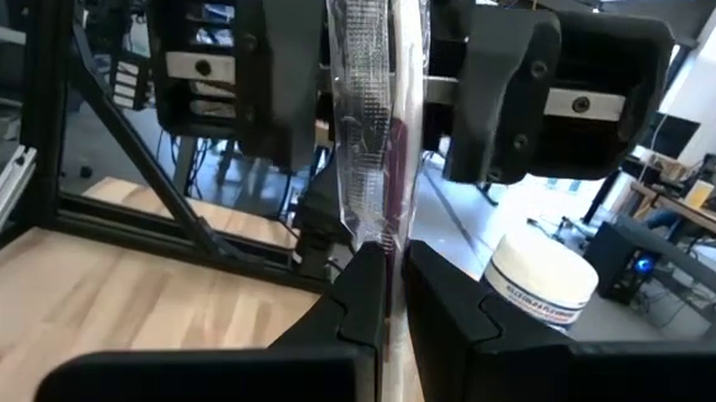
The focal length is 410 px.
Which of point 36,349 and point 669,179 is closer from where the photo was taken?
point 36,349

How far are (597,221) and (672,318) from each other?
4.214ft

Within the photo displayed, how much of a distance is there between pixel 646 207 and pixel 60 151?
4.00 m

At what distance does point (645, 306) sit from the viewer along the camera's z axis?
299.4 centimetres

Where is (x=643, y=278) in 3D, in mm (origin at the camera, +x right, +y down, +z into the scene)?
(2051, 557, 2940)

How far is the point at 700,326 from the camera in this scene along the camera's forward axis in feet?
8.74

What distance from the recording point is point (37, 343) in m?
0.39

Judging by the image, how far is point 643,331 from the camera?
8.874ft

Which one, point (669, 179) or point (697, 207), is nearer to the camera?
point (697, 207)

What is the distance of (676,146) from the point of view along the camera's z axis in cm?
338.0

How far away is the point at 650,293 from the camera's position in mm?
3051

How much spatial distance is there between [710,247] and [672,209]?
0.41m

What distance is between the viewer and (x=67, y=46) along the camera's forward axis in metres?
0.45

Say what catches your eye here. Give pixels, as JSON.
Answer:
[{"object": "wrapped toothbrush", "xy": [371, 133]}]

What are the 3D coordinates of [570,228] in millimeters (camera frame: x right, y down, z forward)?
(2073, 271, 4001)

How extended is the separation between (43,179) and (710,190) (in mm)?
3693

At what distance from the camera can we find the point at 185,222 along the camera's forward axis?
21.35 inches

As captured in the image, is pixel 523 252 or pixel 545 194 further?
pixel 545 194
